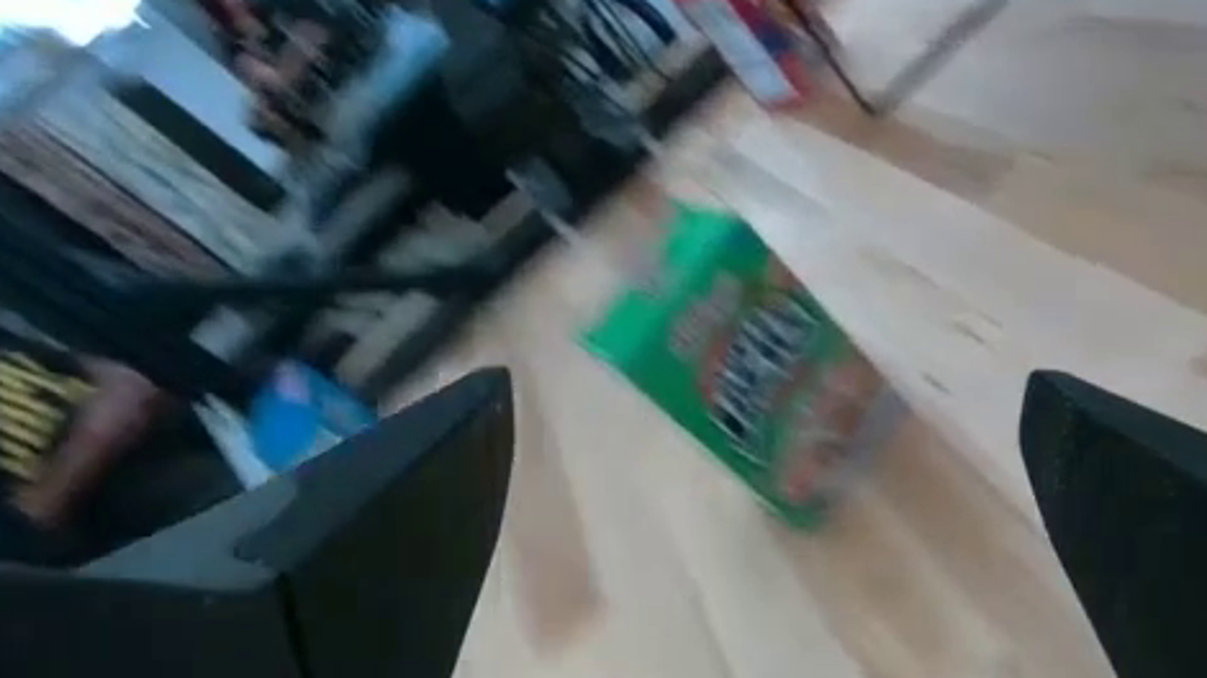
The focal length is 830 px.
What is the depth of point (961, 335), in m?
0.364
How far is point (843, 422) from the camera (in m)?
0.344
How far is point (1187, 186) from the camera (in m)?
0.338
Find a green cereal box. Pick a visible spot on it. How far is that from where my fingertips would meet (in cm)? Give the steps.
Where the fingertips would meet: pixel (777, 407), depth ≈ 10.9 cm
Green cereal box: pixel (717, 335), depth ≈ 30.7 cm
Forward = object depth − fingertip depth = 30.7 − 10.9 = 19.8 cm
Right of the fingertips ≈ -0.3 cm
Down from the fingertips ≈ 0.7 cm
Straight-line distance = √(forward² + right² + down²) = √(19.8² + (-0.3)² + 0.7²) = 19.8 cm
